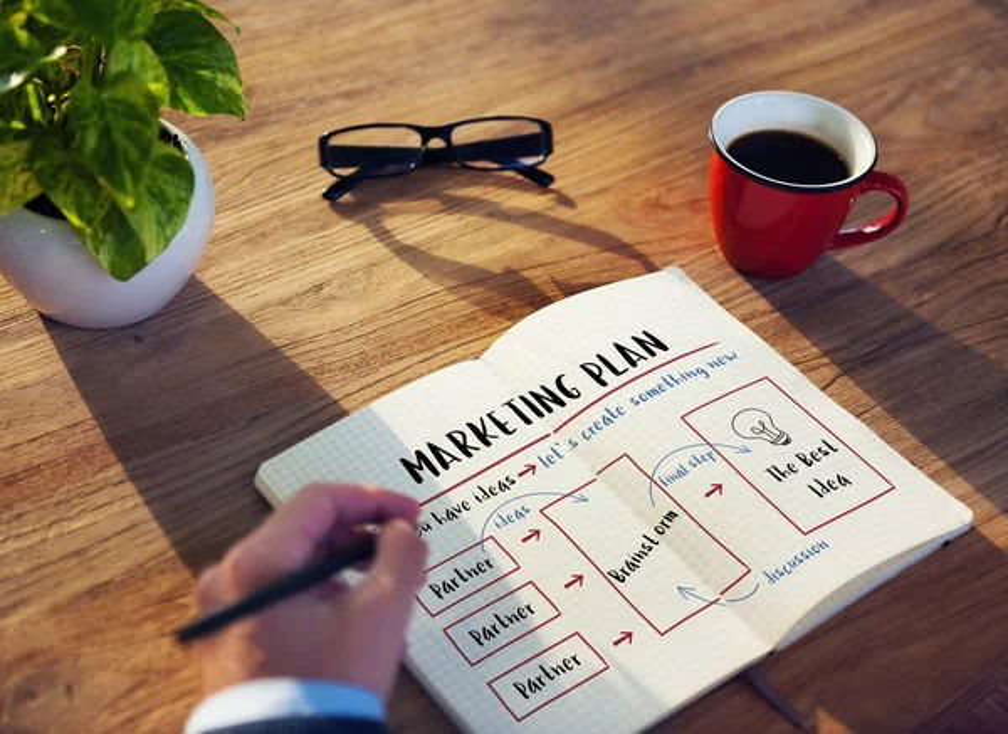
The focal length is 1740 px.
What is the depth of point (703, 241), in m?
0.960
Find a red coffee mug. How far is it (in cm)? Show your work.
Position in the image: (785, 205)
Opposite edges: (711, 197), (897, 178)
Size in the image = sqrt((897 - 711)^2 + (197 - 178)^2) = 187 px
Actual size ≈ 9.8 cm
Depth = focal length * actual size / size in the image = 1740 * 9.8 / 187 = 91.2 cm
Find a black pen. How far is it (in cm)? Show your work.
Position in the image: (278, 590)
Opposite edges: (175, 639), (375, 541)
Size in the image = sqrt((375 - 175)^2 + (639 - 541)^2) = 223 px
Actual size ≈ 8.5 cm
Depth = focal length * actual size / size in the image = 1740 * 8.5 / 223 = 66.3 cm
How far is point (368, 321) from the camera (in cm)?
90.3
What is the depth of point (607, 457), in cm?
83.3
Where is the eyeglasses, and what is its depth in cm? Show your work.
Position in the image: (415, 150)
Opposite edges: (320, 157), (551, 141)
Size in the image = sqrt((551 - 320)^2 + (157 - 141)^2) = 232 px
Actual size ≈ 13.3 cm
Depth = focal length * actual size / size in the image = 1740 * 13.3 / 232 = 99.8 cm
